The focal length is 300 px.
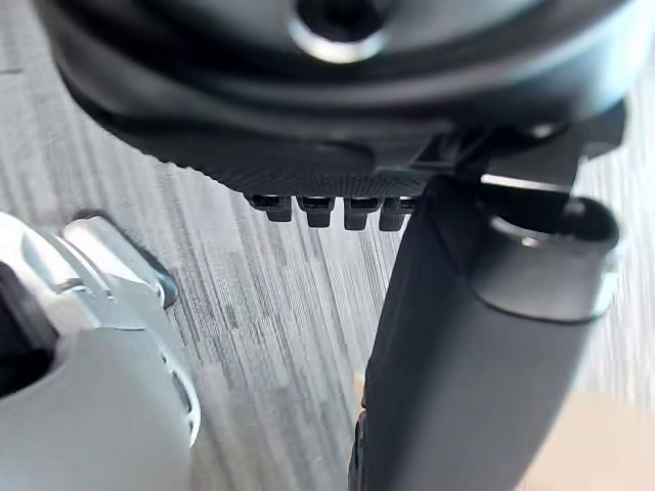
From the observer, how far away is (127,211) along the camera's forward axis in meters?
0.516

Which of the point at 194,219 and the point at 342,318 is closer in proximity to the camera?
the point at 194,219

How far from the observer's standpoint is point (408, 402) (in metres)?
0.053

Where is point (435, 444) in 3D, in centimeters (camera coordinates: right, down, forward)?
(1.6, 3.2, 5.3)

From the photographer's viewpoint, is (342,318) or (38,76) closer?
(38,76)

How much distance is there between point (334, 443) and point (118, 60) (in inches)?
32.11

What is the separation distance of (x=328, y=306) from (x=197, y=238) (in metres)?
0.307

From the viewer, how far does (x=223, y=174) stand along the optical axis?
0.070 meters

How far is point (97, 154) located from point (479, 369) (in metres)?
0.640

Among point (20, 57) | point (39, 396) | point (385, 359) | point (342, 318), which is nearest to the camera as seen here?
point (385, 359)

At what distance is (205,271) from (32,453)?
0.432 m

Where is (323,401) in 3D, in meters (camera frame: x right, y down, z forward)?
(-0.039, 0.324, 0.701)

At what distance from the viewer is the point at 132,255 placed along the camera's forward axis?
0.516 metres

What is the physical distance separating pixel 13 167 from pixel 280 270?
446 mm

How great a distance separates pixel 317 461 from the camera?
700mm

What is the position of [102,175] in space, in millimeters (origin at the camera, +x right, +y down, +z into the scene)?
(-390, -140, 497)

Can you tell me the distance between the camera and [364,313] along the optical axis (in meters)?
0.739

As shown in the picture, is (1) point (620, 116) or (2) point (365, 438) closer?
(1) point (620, 116)

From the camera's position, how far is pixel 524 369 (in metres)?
0.043

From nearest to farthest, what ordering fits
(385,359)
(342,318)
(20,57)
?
(385,359), (20,57), (342,318)

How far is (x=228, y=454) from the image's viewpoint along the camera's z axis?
0.613 meters

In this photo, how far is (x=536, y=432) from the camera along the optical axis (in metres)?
0.047

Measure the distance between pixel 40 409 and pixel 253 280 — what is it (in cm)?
44.2
